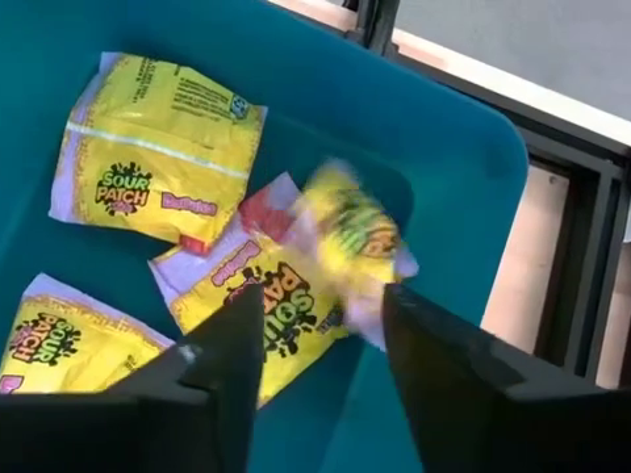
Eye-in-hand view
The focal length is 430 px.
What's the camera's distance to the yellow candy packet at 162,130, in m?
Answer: 0.183 m or so.
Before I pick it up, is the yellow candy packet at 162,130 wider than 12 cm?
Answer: no
